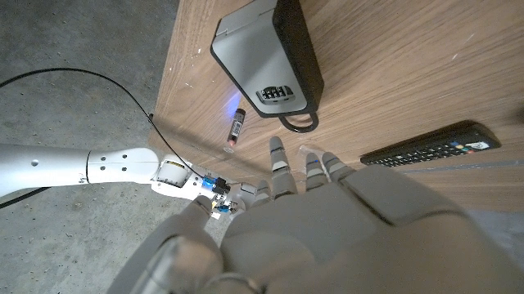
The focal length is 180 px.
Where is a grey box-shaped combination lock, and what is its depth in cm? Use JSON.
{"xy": [263, 52], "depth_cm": 17.2}
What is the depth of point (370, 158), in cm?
34.3
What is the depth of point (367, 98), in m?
0.238
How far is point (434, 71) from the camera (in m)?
0.185
